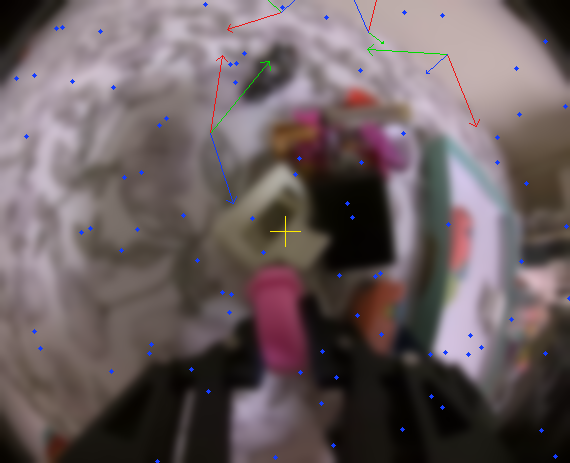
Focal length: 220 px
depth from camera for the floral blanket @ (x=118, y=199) 108 mm.
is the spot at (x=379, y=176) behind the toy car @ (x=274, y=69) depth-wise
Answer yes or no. No.
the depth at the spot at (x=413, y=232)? 163 mm.
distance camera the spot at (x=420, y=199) 171 mm.
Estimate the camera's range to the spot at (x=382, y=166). 113 mm.
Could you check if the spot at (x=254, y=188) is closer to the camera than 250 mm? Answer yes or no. Yes.
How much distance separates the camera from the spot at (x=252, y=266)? 105 mm.
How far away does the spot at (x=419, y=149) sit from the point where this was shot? 180 mm.
